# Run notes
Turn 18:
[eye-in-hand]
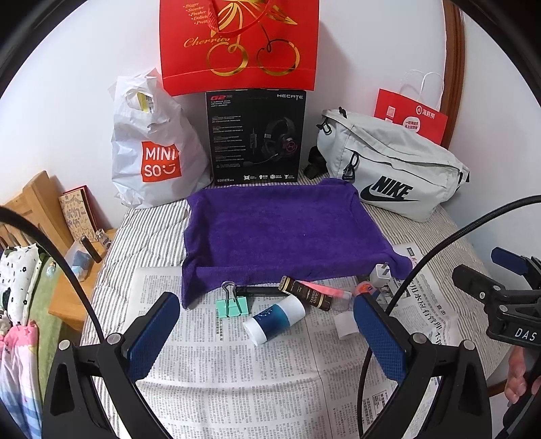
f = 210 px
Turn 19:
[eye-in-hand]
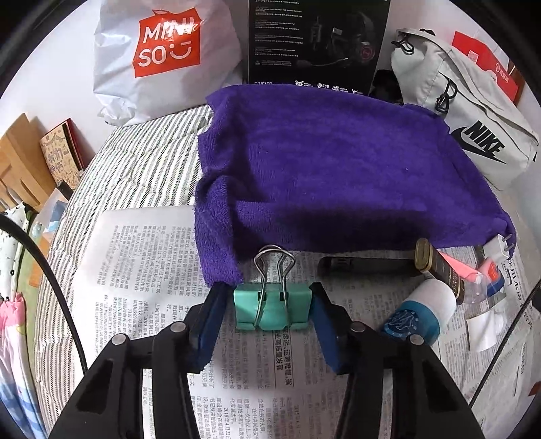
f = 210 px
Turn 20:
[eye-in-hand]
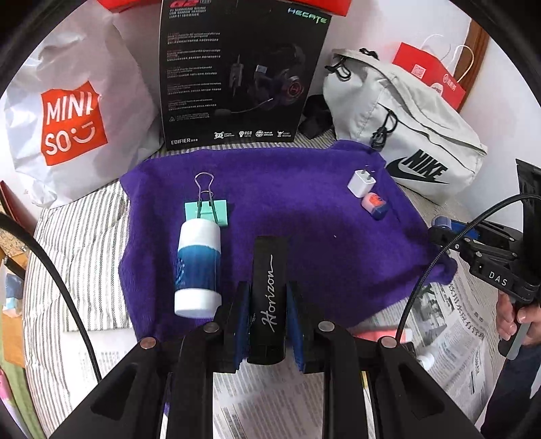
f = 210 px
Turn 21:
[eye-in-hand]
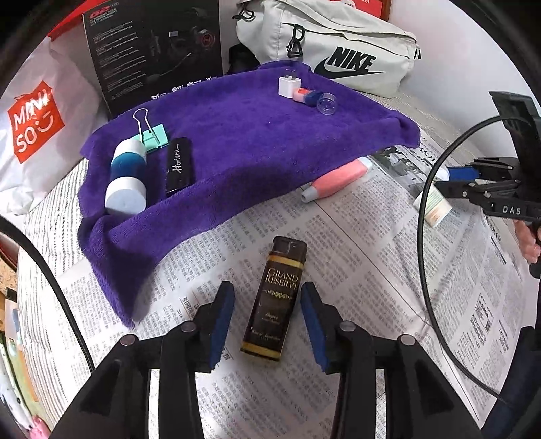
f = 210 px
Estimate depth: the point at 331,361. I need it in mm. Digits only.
62
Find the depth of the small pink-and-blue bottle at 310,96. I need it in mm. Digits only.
223
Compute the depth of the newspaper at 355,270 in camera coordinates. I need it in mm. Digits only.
132
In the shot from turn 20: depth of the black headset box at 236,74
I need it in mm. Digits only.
202
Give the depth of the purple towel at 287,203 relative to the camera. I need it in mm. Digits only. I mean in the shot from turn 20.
237
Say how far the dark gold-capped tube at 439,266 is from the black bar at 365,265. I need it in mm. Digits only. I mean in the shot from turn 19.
57
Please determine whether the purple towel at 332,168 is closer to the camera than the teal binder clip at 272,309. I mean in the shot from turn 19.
nope
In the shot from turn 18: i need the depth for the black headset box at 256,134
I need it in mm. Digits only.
415
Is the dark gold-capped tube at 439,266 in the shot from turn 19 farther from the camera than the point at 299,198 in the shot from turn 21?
nope
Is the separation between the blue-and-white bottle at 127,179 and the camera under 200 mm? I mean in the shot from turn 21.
yep
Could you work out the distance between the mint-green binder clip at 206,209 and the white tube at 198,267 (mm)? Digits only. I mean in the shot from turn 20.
70
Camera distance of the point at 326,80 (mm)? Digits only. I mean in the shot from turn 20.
276
